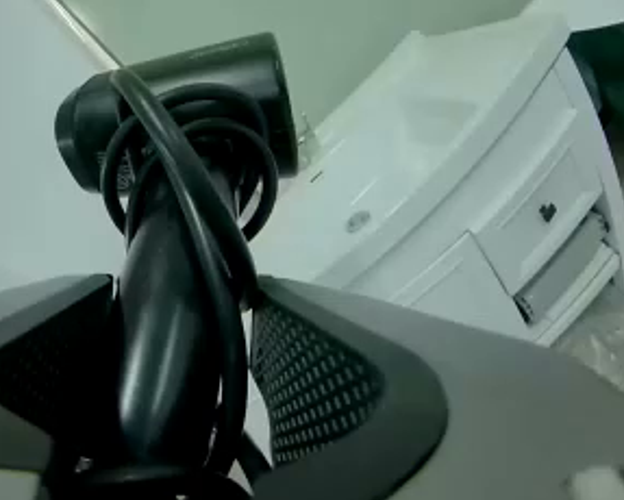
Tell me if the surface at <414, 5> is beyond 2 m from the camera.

nope

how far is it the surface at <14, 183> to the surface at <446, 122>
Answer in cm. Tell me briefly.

The surface at <14, 183> and the surface at <446, 122> are 124.0 cm apart.

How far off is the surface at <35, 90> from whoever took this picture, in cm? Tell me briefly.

The surface at <35, 90> has a depth from the camera of 66.7 cm.

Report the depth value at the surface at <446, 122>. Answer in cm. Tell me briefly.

The surface at <446, 122> lies at roughly 57.6 cm from the camera.

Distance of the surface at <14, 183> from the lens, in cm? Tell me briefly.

The estimated depth of the surface at <14, 183> from the camera is 79.2 cm.

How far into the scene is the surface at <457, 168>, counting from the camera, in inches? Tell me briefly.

The depth of the surface at <457, 168> is 20.1 in.

